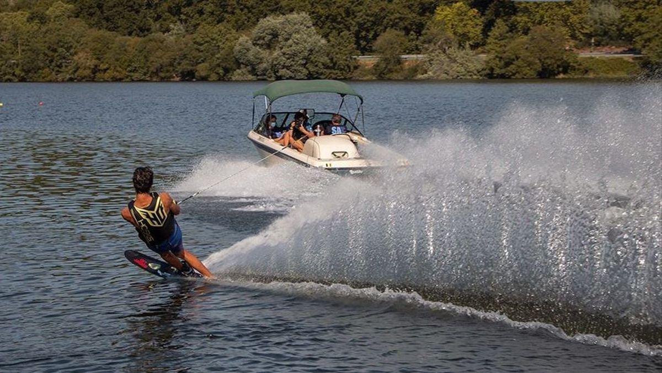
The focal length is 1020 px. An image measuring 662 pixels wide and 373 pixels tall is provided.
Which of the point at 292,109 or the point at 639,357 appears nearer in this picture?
the point at 639,357

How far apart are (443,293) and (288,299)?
2.05 m

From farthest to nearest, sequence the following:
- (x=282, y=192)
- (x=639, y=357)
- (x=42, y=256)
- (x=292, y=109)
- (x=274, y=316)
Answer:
(x=292, y=109)
(x=282, y=192)
(x=42, y=256)
(x=274, y=316)
(x=639, y=357)

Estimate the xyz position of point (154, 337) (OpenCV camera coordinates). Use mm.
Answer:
(-2116, 1809, 12156)

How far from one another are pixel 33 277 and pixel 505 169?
7.22 meters

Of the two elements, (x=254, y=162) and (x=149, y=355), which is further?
(x=254, y=162)

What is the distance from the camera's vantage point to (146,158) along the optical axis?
33.4 metres

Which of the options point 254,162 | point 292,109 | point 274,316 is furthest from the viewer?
point 292,109

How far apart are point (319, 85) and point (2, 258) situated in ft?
42.9

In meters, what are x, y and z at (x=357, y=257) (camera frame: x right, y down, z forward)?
(0.37, 0.98, 13.98)

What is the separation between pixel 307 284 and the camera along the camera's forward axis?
546 inches

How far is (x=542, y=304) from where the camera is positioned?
1205 cm

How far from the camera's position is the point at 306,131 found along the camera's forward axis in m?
24.5

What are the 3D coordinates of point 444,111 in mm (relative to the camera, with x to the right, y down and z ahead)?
(6436, -4259, 57656)

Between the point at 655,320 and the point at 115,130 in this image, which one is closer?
the point at 655,320

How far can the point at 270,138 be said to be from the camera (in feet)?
85.3

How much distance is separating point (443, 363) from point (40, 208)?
13.4 metres

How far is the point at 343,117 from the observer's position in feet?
84.3

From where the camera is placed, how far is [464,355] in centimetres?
1105

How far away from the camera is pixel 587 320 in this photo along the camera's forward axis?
1152 cm

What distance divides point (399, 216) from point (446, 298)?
1.47 metres

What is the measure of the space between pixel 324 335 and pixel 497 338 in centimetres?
200

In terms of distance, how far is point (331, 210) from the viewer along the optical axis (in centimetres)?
1461
